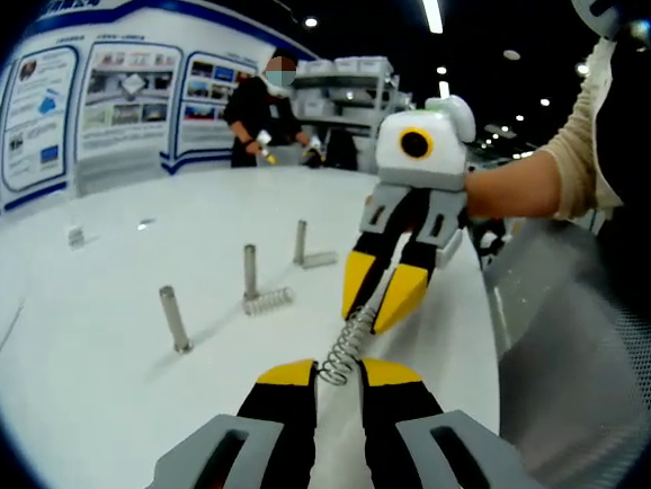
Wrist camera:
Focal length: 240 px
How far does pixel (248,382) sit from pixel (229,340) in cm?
4.6 centimetres

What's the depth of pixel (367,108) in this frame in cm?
349.8 centimetres

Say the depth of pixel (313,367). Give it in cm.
9.7 centimetres

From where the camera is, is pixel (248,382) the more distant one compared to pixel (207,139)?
nope

